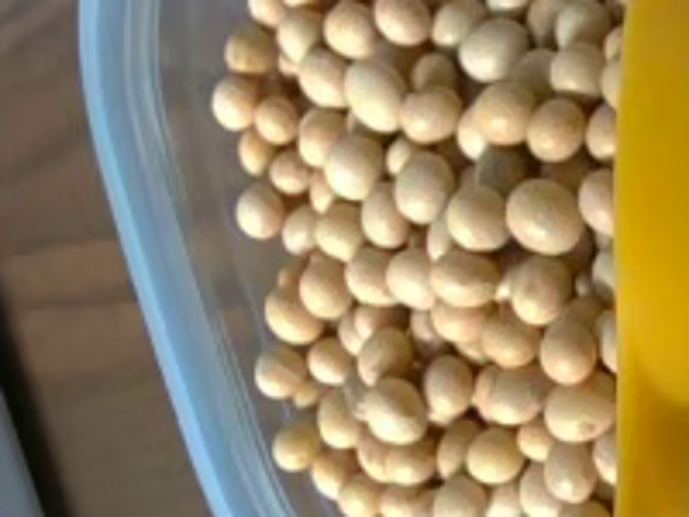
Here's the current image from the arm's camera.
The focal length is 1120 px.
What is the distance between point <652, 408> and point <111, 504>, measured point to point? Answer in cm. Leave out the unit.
22.4
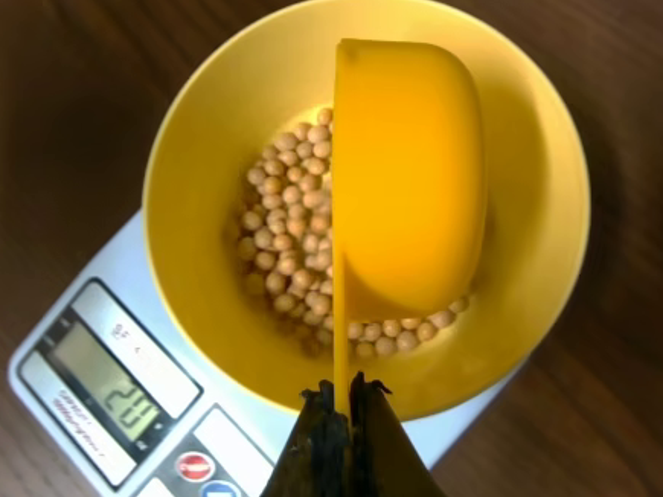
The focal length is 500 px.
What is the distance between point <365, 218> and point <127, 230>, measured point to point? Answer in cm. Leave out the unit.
14.3
